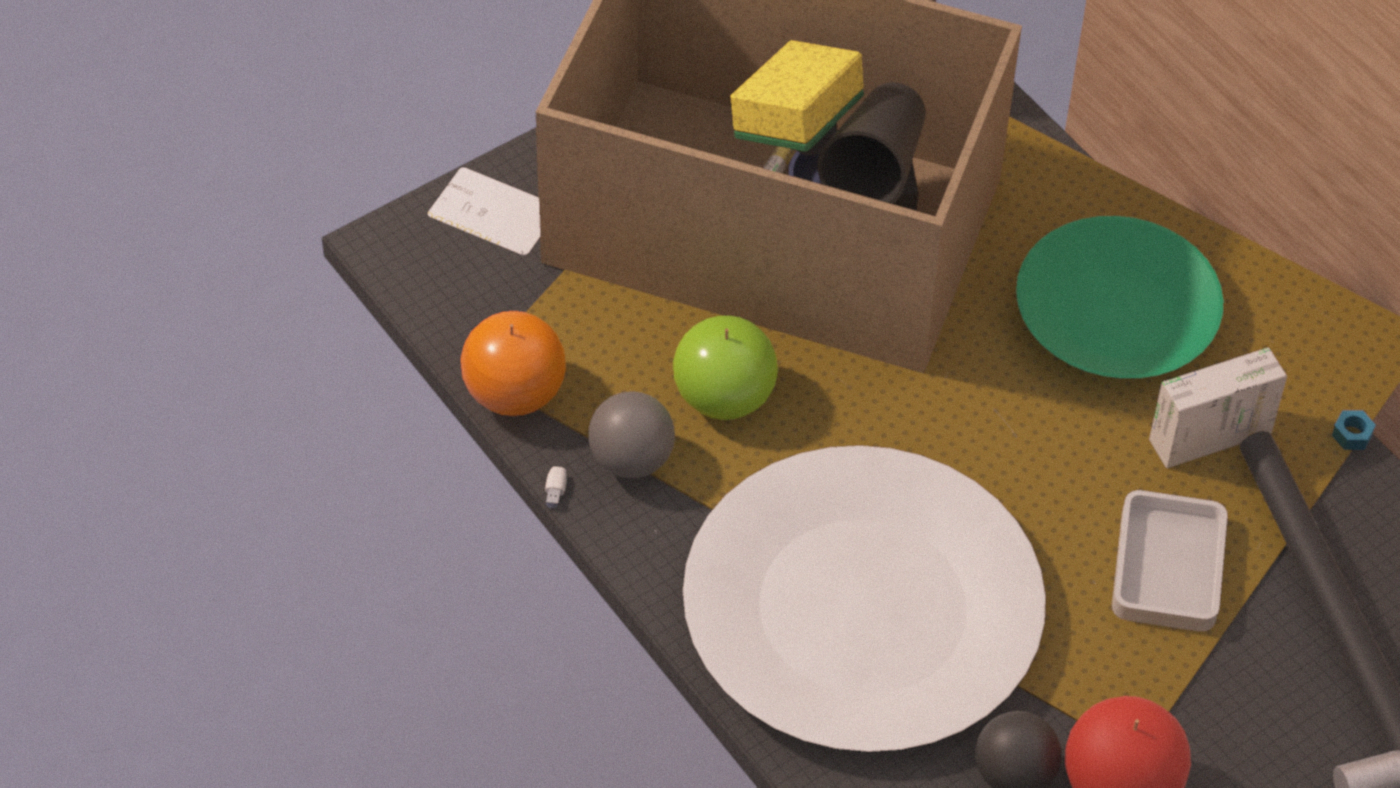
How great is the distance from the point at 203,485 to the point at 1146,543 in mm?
1242

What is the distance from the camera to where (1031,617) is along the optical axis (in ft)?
7.181

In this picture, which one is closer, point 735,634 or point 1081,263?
point 735,634

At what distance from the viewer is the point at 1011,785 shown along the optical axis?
209.5cm

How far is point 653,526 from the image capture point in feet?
7.393

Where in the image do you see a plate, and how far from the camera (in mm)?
(864, 598), 2212 mm

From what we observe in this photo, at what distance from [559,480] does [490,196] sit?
0.276m

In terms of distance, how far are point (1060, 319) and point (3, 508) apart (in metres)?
1.262

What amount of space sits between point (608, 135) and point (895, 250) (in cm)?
21.7

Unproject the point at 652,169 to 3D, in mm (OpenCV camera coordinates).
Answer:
(-34, -159, 2258)

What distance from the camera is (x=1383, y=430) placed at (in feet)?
9.160

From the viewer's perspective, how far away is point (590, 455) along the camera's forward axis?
2289 mm

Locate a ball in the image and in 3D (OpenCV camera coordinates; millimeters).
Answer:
[1018,751], at (208, 234, 2088)

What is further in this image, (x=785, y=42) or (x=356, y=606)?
(x=356, y=606)

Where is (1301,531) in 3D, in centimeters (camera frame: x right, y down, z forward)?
(42.0, 9.6, 222.7)

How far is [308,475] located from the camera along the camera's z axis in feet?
10.483

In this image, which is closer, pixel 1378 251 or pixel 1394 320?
pixel 1394 320

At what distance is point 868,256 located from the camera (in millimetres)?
2250

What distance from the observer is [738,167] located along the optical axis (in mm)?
2225
